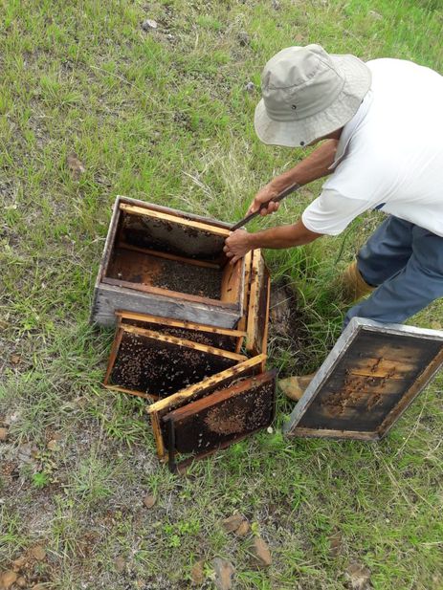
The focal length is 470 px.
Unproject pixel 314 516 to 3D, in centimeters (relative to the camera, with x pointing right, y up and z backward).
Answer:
(57, -136, -289)

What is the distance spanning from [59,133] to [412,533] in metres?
3.85

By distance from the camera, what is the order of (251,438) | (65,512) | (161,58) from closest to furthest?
(65,512) → (251,438) → (161,58)

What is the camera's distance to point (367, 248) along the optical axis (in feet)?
11.1

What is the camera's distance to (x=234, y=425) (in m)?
2.89

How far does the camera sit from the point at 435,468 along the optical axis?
10.8 ft

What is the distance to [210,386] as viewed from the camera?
2748 millimetres

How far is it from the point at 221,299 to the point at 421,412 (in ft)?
5.43

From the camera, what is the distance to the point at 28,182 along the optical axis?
11.5 ft

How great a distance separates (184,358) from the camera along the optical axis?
9.32ft

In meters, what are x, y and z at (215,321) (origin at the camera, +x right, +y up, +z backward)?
(-0.04, -0.16, -2.89)

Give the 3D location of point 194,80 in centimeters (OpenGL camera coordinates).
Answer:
(-26, 208, -460)

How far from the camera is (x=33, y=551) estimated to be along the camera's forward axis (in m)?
2.41

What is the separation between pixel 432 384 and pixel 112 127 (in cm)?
335

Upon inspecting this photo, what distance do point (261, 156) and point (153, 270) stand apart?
1.66 m

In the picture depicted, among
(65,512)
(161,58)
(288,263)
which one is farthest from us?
(161,58)

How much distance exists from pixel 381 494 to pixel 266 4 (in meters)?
5.47

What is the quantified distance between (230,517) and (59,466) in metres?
1.03

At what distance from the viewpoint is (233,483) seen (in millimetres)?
2855

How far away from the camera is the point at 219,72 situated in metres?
4.83

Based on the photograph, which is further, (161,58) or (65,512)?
(161,58)

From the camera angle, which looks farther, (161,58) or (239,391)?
(161,58)
